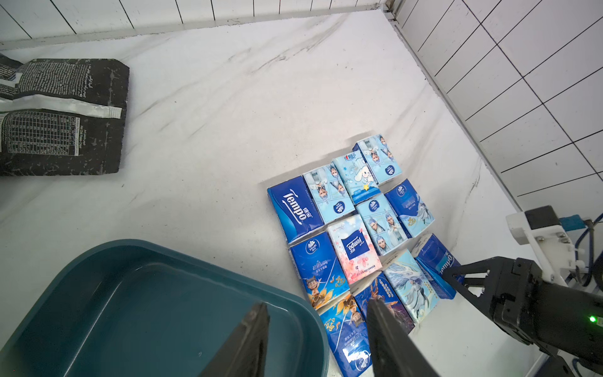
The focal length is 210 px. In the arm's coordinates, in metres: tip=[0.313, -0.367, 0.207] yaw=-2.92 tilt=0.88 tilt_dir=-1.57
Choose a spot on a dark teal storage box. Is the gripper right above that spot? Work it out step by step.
Dark teal storage box: pixel (147, 310)
Spot straight below the gripper: (279, 293)
Gap right in the image ≈ -0.131 m
Gap up in the image ≈ -0.018 m
Image right, in the arm's axes = (cos(yaw), sin(yaw)) = (cos(-2.92), sin(-2.92)) = (-0.976, -0.220)
Image up, in the arm's axes = (-sin(yaw), cos(yaw)) = (0.220, -0.976)
Move = gap right × image right + gap up × image up = -0.131 × (-0.976, -0.220) + (-0.018) × (0.220, -0.976) = (0.124, 0.046) m
Goal = tip + move = (0.313, -0.367) + (0.124, 0.046) = (0.437, -0.321) m
Distance to move = √(0.124² + 0.046²) = 0.132 m
Lined up (within 0.02 m)? 0.132 ≥ 0.02, so no
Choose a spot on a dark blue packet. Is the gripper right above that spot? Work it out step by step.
Dark blue packet: pixel (437, 264)
Spot straight below the gripper: (279, 293)
Gap right in the image ≈ 0.219 m
Gap up in the image ≈ 0.030 m
Image right, in the arm's axes = (cos(yaw), sin(yaw)) = (cos(-2.92), sin(-2.92)) = (-0.976, -0.220)
Image up, in the arm's axes = (-sin(yaw), cos(yaw)) = (0.220, -0.976)
Move = gap right × image right + gap up × image up = 0.219 × (-0.976, -0.220) + 0.030 × (0.220, -0.976) = (-0.207, -0.077) m
Goal = tip + move = (0.313, -0.367) + (-0.207, -0.077) = (0.106, -0.444) m
Distance to move = √((-0.207)² + (-0.077)²) = 0.221 m
Lined up (within 0.02 m)? 0.221 ≥ 0.02, so no
